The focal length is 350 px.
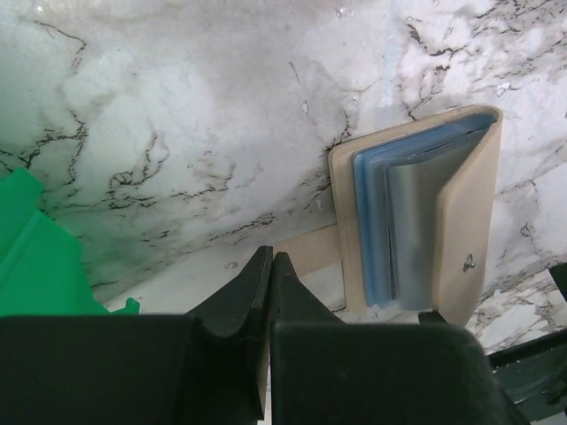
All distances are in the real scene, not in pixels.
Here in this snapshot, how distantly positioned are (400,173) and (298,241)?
0.189 feet

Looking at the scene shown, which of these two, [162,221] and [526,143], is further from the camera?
[526,143]

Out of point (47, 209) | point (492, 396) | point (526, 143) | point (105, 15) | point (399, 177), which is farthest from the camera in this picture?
point (526, 143)

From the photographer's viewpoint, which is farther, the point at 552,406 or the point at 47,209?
the point at 552,406

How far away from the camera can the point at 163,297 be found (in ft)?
0.543

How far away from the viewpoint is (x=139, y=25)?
11.2cm

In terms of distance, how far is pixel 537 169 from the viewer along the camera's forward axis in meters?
0.195

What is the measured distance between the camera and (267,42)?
125 mm

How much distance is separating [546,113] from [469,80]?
56 mm

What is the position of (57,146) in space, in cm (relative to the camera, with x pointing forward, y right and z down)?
(12.2, -8.1, -2.5)

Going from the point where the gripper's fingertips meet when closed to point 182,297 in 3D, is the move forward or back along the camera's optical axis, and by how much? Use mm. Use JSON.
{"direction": "forward", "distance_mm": 20}

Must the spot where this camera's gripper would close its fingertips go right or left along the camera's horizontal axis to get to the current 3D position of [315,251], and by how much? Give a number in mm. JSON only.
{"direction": "right", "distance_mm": 22}

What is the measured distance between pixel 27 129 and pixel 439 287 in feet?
0.534

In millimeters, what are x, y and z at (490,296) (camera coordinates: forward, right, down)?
(243, 144, 56)

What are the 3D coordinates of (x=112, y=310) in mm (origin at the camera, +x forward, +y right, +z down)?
(160, -81, 44)

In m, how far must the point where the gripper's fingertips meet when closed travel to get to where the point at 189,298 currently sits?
0.051

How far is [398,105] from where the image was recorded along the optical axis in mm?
152

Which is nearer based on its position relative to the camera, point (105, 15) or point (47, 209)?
point (105, 15)

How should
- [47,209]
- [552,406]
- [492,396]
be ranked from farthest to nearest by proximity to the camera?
[552,406] → [47,209] → [492,396]

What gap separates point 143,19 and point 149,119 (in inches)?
1.27

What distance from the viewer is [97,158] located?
128mm

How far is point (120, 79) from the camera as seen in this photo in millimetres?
118

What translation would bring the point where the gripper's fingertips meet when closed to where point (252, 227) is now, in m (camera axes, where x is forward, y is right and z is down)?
(0.012, -0.009, -0.014)

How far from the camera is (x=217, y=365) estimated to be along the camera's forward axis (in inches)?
1.86

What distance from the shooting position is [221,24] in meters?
0.118

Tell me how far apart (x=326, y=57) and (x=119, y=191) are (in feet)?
0.316

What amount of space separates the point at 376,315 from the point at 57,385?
20.9 cm
